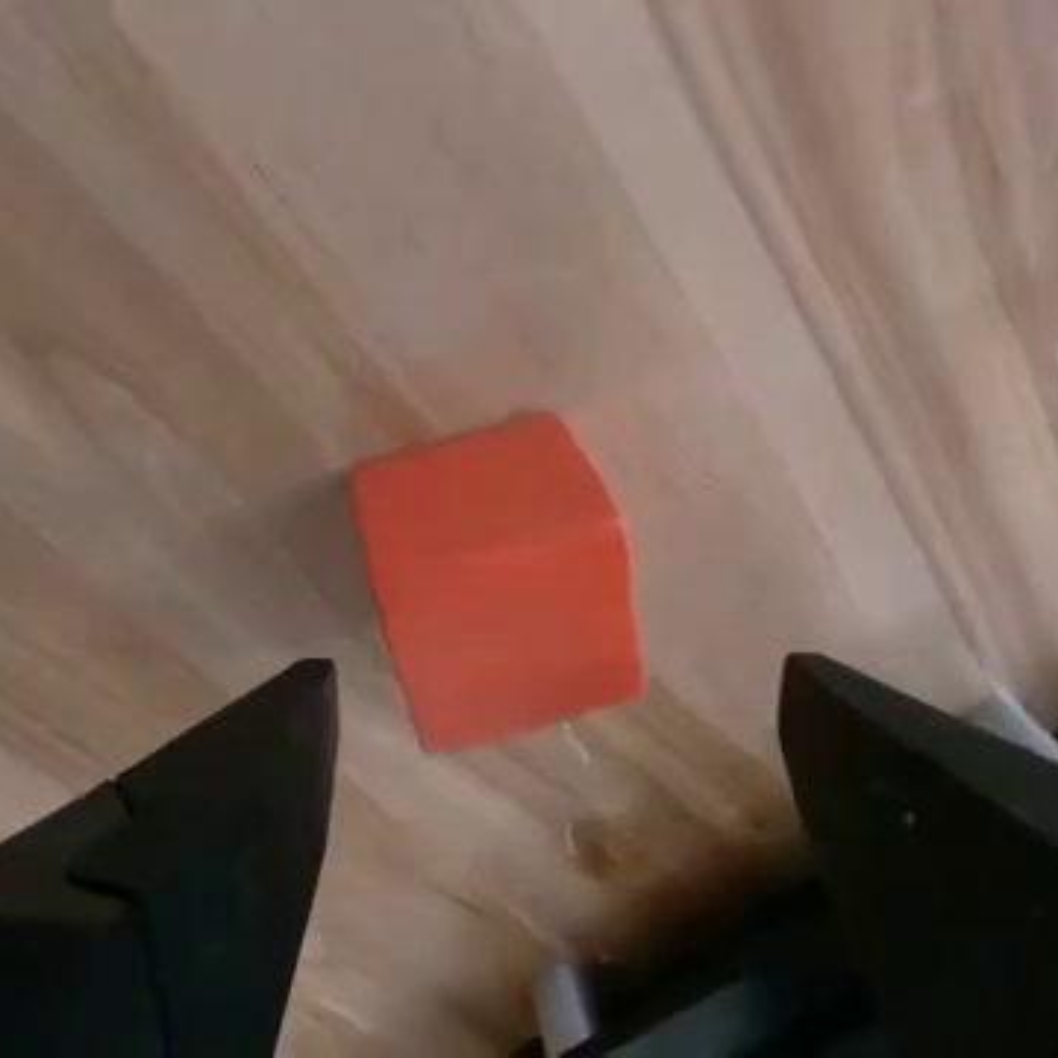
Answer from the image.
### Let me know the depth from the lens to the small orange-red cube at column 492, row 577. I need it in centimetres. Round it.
Roughly 11 centimetres.

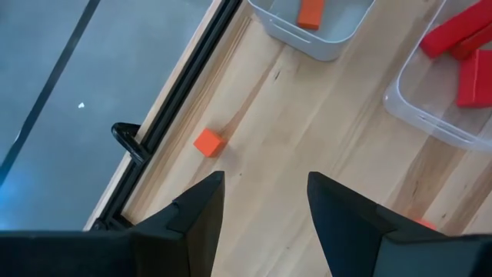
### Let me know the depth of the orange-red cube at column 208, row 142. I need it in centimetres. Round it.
Roughly 35 centimetres.

